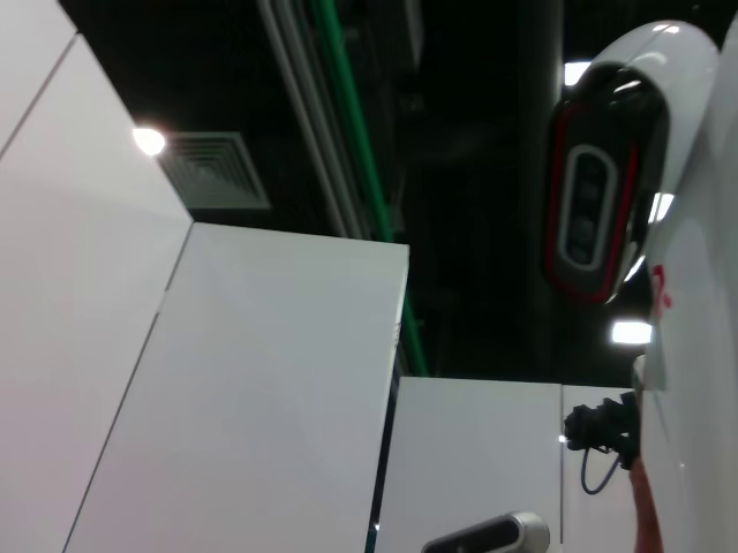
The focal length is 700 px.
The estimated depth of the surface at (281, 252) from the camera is 1.2 meters.
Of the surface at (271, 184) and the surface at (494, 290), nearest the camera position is the surface at (271, 184).
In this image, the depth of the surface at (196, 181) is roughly 3.2 meters.
